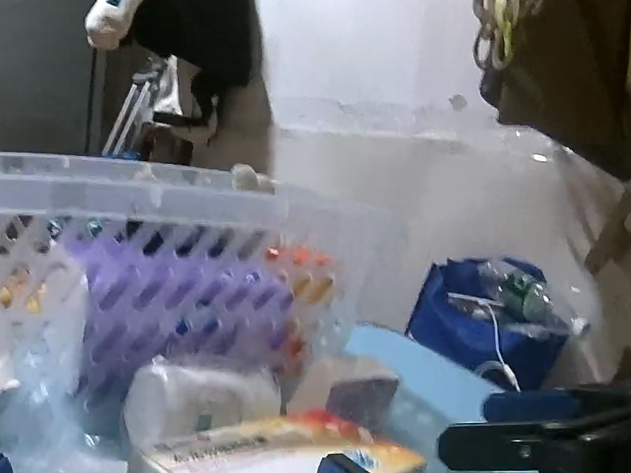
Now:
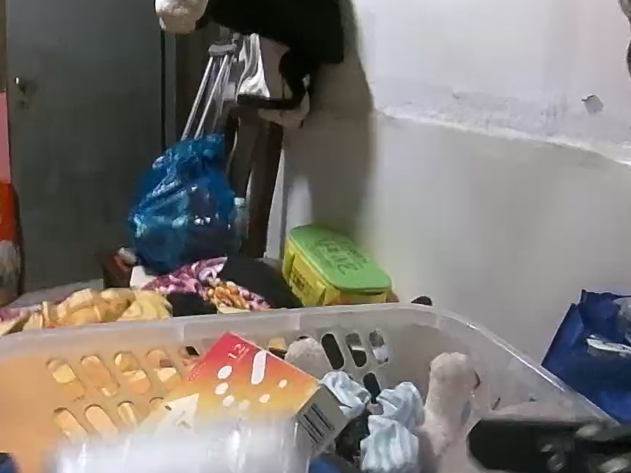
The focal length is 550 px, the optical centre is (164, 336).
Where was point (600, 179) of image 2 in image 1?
[462, 163]
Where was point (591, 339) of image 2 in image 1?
[451, 293]
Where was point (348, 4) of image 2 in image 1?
[258, 33]
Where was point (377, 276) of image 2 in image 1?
hidden
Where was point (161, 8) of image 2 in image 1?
[90, 26]
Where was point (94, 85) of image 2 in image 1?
[25, 109]
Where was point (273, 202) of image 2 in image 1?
hidden
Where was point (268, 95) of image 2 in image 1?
[180, 113]
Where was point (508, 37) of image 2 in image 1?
[389, 53]
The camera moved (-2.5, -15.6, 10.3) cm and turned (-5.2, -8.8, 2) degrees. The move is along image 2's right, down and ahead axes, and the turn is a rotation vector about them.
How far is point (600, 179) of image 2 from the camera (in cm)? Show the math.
Match in image 1: (462, 163)
Lens distortion: too large to triangulate
Depth: about 60.1 cm
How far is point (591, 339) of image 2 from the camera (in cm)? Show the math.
Match in image 1: (451, 293)
Lens distortion: too large to triangulate
Depth: about 57.8 cm
